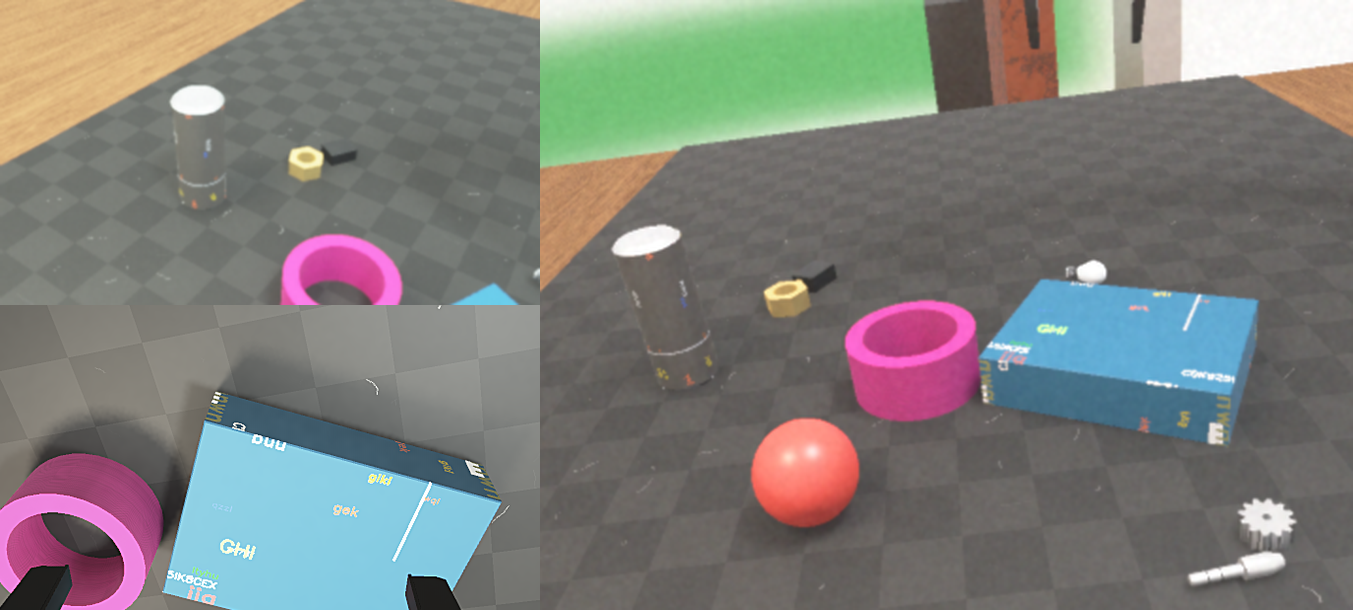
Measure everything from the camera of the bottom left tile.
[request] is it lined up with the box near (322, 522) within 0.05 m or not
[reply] No
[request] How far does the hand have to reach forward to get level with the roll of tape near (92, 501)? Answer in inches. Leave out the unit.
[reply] 7.2
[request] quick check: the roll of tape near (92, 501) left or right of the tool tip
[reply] left
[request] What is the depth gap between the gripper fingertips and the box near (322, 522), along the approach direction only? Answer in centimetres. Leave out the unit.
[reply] 18.1
